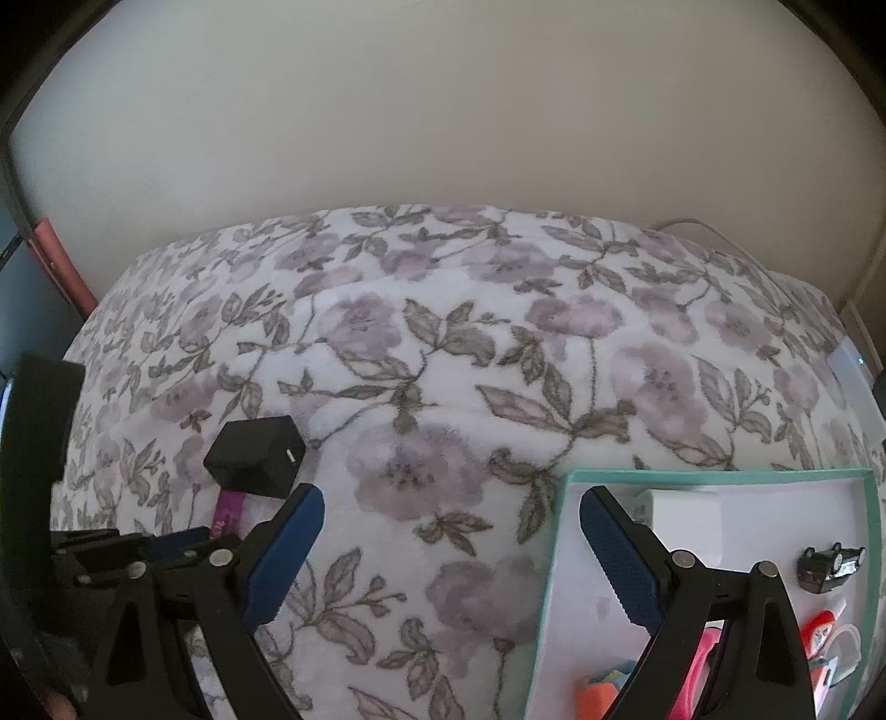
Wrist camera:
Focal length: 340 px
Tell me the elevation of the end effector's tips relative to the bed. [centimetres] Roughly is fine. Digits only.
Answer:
4
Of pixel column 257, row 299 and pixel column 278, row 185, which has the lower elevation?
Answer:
pixel column 257, row 299
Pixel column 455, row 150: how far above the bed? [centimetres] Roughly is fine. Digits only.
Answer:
5
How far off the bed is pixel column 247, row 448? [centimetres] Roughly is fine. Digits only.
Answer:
3
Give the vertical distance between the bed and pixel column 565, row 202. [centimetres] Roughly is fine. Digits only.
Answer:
0
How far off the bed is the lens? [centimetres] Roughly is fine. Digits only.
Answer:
17
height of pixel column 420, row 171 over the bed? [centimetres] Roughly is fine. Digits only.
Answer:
3
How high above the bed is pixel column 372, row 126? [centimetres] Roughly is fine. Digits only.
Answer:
9
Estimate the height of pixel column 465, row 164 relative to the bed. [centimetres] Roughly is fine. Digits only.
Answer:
4
